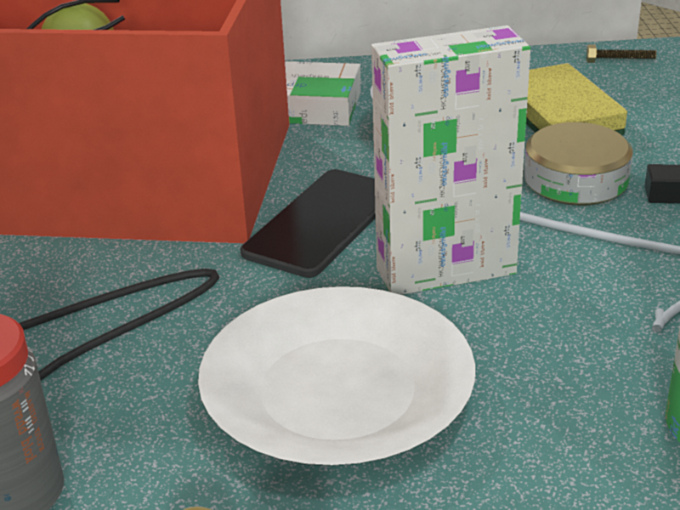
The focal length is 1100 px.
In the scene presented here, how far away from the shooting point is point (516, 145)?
2.417 ft

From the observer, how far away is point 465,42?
2.322 ft

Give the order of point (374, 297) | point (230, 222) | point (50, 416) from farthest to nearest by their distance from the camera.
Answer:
point (230, 222), point (374, 297), point (50, 416)

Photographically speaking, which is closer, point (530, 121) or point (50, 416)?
point (50, 416)

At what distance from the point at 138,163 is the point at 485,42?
276mm

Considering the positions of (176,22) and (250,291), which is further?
(176,22)

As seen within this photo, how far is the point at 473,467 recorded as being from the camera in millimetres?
636

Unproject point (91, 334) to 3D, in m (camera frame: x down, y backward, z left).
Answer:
(0.055, -0.756, 0.171)

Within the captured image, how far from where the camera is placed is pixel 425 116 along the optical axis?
707 millimetres

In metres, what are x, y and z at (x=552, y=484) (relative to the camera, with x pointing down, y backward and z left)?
(0.130, -0.623, -0.121)

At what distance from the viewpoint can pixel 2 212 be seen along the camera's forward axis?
2.814 ft

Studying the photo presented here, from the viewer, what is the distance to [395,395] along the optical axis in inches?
26.96

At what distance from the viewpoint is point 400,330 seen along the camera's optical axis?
0.73m

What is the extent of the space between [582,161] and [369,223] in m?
0.17

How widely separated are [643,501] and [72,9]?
0.58m

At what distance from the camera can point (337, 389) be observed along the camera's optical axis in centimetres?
69.2

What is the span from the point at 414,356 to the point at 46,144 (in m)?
0.32
